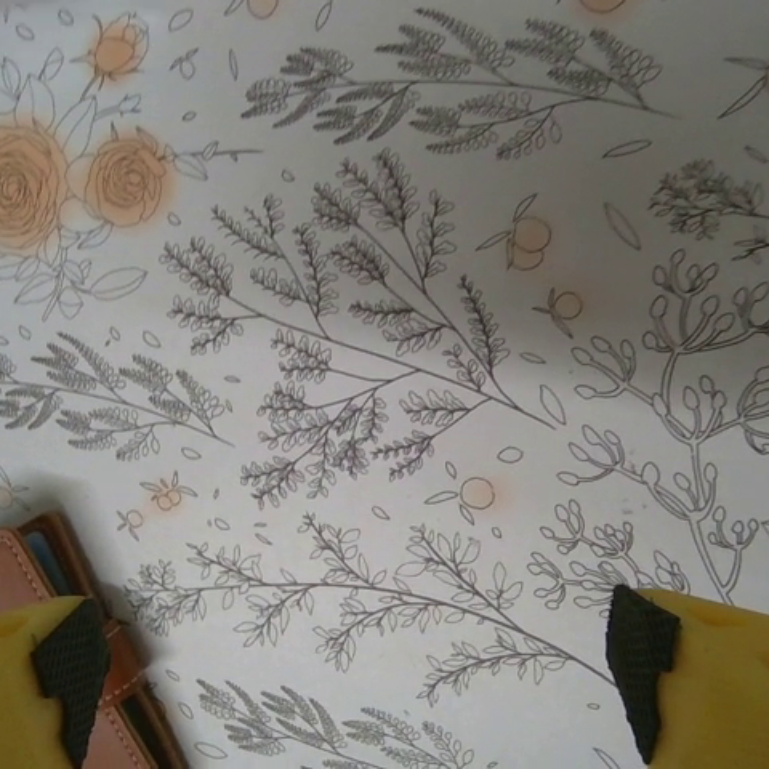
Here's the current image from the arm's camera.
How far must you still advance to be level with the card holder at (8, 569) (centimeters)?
The approach depth from the fingertips to the card holder at (8, 569) is about 8.2 centimeters.

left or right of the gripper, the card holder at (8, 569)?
The lateral correction needed for the card holder at (8, 569) is to the left.

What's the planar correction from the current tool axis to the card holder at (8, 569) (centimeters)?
To line the gripper up with the card holder at (8, 569) in its own frame, it should move 10.7 centimeters to the left and 6.2 centimeters down.

